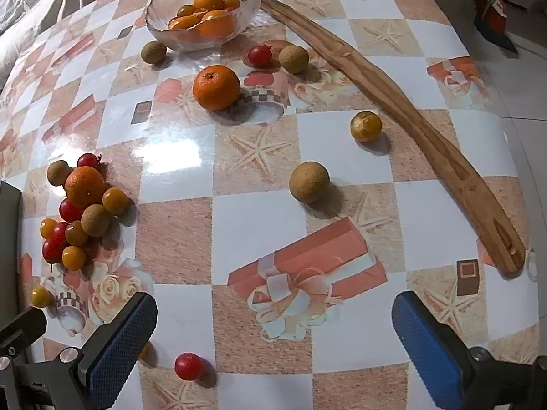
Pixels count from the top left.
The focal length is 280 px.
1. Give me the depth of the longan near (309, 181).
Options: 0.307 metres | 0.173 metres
0.173 metres
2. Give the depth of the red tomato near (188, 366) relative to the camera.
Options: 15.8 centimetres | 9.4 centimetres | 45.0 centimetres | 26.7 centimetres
15.8 centimetres
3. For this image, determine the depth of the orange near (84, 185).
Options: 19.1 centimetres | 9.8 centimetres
19.1 centimetres
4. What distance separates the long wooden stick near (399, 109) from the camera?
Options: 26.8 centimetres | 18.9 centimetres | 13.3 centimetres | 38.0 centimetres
18.9 centimetres
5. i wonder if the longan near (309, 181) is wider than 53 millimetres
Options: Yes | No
No
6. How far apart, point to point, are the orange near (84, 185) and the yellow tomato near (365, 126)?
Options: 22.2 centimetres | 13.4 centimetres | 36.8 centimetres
22.2 centimetres
